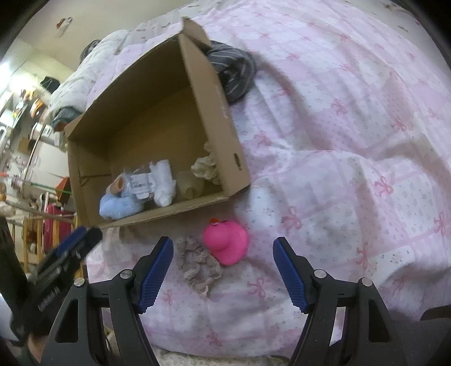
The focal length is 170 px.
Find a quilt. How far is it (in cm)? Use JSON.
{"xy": [352, 174], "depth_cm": 14.0}
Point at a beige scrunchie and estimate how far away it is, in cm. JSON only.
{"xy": [199, 265], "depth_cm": 19.5}
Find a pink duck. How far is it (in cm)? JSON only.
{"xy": [227, 242], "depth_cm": 16.3}
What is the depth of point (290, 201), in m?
0.167
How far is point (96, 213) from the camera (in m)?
0.261
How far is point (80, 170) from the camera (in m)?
0.241
